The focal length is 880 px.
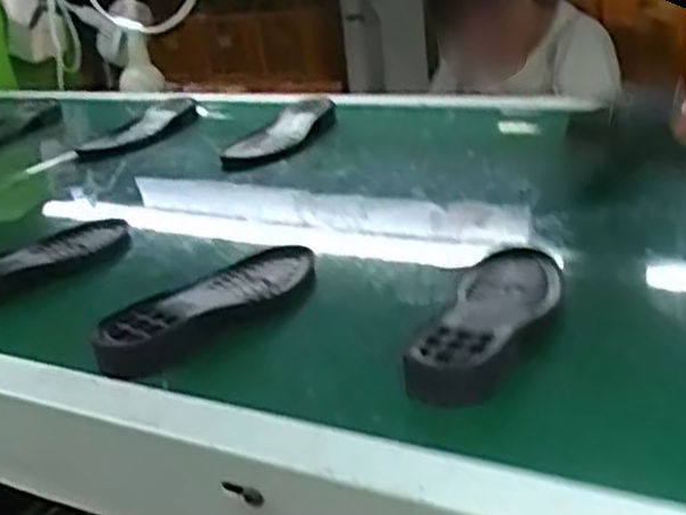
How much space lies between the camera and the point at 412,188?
36.84 inches

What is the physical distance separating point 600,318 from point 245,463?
0.877ft

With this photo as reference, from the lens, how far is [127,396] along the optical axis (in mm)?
583

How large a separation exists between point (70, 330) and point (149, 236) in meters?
0.125

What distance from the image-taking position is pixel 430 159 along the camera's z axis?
1033mm

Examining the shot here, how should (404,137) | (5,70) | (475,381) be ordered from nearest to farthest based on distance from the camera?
1. (475,381)
2. (404,137)
3. (5,70)

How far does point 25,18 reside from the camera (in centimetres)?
228.1

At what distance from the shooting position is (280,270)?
0.751 meters

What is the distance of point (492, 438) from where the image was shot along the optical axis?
0.551m

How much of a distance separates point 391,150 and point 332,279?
1.311 ft

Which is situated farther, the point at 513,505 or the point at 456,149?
the point at 456,149

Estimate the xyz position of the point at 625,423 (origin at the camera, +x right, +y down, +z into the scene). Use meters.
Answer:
(0.180, 0.106, 0.560)

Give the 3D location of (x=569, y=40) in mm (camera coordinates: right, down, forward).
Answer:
(455, -435, 1764)

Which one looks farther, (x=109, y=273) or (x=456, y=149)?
(x=456, y=149)

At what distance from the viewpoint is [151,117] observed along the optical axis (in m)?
1.357

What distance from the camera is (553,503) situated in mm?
422

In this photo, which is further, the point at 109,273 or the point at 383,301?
the point at 109,273

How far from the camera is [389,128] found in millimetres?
1170

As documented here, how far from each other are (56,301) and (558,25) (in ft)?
4.209

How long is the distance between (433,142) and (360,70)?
1.857 meters

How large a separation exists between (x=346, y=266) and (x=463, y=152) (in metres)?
0.345

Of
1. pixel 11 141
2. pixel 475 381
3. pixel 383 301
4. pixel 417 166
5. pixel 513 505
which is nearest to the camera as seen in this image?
pixel 513 505

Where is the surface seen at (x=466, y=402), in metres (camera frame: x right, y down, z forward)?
(0.077, 0.090, 0.549)
